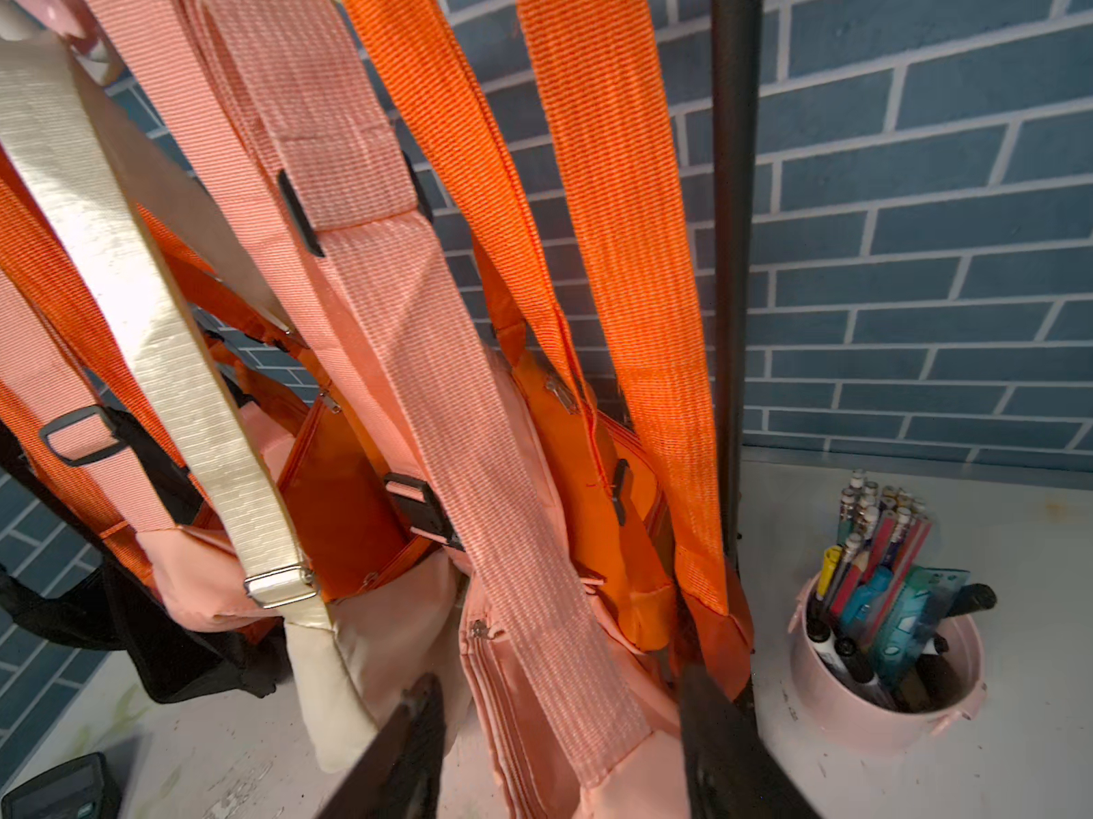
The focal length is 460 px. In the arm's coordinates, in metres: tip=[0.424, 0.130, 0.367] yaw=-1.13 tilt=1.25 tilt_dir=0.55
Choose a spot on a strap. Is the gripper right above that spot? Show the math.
Strap: pixel (75, 177)
Spot straight below the gripper: (647, 796)
Error right in the image: about -0.181 m
Error up in the image: about 0.169 m
Image right, in the arm's axes = (cos(yaw), sin(yaw)) = (cos(-1.13), sin(-1.13)) = (0.427, -0.904)
Image up, in the arm's axes = (-sin(yaw), cos(yaw)) = (0.904, 0.427)
Move = error right * image right + error up * image up = -0.181 * (0.427, -0.904) + 0.169 * (0.904, 0.427) = (0.075, 0.236) m
Goal = tip + move = (0.424, 0.130) + (0.075, 0.236) = (0.499, 0.366) m
Length of the move = sqrt(0.075^2 + 0.236^2) = 0.248 m
Lined up (within 0.02 m)? 0.248 >= 0.02, so no
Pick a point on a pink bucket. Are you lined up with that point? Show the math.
Pink bucket: pixel (881, 731)
Spot straight below the gripper: (647, 796)
Error right in the image: about 0.135 m
Error up in the image: about 0.045 m
Image right, in the arm's axes = (cos(yaw), sin(yaw)) = (cos(-1.13), sin(-1.13)) = (0.427, -0.904)
Image up, in the arm's axes = (-sin(yaw), cos(yaw)) = (0.904, 0.427)
Move = error right * image right + error up * image up = 0.135 * (0.427, -0.904) + 0.045 * (0.904, 0.427) = (0.098, -0.103) m
Goal = tip + move = (0.424, 0.130) + (0.098, -0.103) = (0.522, 0.027) m
Length of the move = sqrt(0.098^2 + (-0.103)^2) = 0.142 m
Lined up (within 0.02 m)? 0.142 >= 0.02, so no
